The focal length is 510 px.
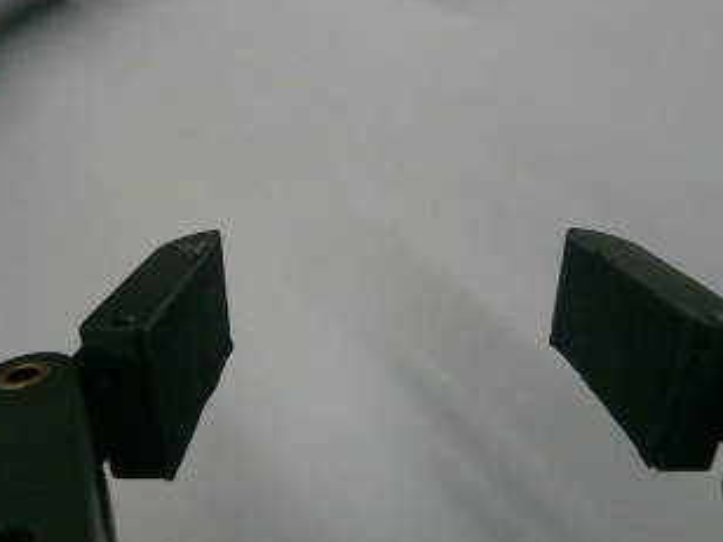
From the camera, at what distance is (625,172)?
0.194 meters

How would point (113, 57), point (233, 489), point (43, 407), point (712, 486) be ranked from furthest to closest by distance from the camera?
point (113, 57), point (233, 489), point (712, 486), point (43, 407)

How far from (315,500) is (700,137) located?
0.631 ft

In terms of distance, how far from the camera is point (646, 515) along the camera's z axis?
0.446 feet

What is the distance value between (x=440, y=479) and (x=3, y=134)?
0.305 metres

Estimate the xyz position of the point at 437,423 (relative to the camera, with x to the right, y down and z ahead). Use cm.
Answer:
(2.4, 4.8, 16.0)

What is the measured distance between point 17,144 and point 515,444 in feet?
0.988

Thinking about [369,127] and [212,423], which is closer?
[212,423]

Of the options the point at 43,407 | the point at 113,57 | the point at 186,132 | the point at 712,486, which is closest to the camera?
the point at 43,407

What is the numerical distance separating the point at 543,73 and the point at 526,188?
66 millimetres

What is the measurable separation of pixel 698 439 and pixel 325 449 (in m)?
0.112

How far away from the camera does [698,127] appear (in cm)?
19.7

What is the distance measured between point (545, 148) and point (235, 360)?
14.8cm

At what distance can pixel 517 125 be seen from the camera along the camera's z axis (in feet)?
0.712

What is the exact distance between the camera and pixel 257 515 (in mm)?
157

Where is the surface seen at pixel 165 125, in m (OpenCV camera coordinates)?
(-0.103, -0.076, 0.265)

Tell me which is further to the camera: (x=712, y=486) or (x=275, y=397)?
(x=275, y=397)

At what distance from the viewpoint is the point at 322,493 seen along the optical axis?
156 mm

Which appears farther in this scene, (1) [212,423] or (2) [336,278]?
(2) [336,278]

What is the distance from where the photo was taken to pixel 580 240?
0.099 metres

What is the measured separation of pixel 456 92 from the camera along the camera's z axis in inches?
9.23

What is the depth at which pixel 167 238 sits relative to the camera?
22.4 centimetres

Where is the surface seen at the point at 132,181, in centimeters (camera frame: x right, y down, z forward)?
(-11.2, -4.4, 24.8)
